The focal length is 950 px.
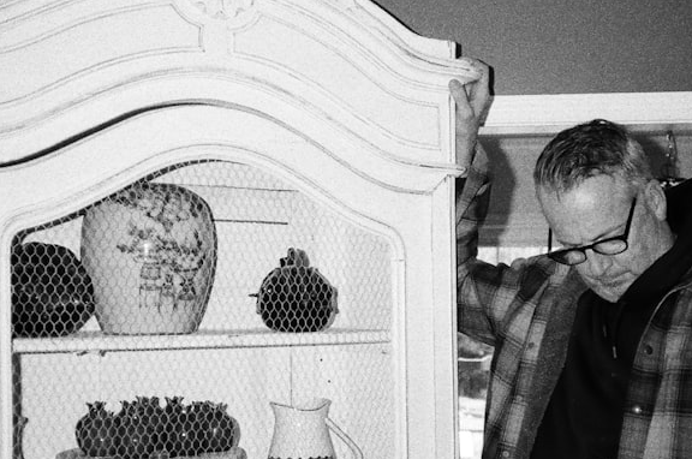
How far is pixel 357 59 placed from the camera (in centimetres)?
150

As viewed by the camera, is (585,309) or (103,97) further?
(585,309)

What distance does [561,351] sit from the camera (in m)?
1.61

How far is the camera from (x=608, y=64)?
2.07 m

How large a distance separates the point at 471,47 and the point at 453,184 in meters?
0.60

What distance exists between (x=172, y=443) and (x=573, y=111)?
1.11m

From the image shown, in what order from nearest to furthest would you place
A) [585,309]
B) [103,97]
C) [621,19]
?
[103,97], [585,309], [621,19]

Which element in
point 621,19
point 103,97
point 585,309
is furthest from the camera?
point 621,19

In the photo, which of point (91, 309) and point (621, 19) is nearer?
point (91, 309)

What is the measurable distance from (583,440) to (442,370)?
0.84 ft

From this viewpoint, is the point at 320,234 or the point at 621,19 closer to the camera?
the point at 320,234

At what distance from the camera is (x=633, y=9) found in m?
2.06

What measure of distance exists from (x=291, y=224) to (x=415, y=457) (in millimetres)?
422

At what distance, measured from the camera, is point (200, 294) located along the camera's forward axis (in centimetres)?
151

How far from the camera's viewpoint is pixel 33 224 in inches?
53.2

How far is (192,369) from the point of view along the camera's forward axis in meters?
1.50

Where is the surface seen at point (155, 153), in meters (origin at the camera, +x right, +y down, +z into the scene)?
(-0.28, -0.11, 1.40)

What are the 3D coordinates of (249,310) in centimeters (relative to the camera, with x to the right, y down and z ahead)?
(-16, 13, 155)

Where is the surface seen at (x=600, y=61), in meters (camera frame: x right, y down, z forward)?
(0.55, -0.36, 2.07)

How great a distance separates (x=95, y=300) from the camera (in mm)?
1441

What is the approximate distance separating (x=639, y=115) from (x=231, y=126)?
1.02 metres

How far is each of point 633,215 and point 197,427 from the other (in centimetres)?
77

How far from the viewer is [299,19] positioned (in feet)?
4.81
